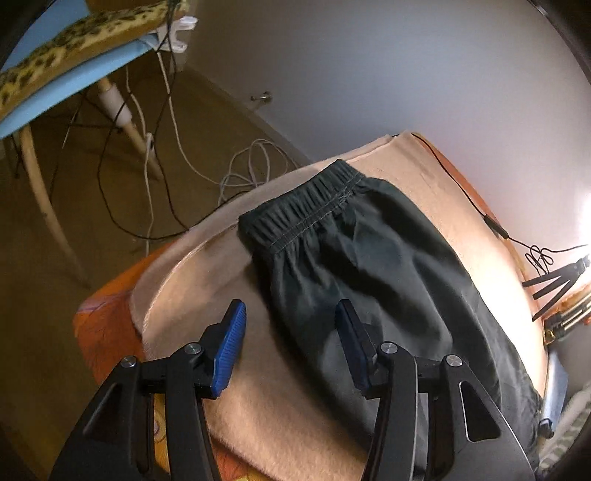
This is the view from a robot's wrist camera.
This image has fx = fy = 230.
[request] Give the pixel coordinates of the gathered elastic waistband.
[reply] [307, 200]
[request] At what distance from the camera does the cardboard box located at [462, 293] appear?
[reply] Not in frame
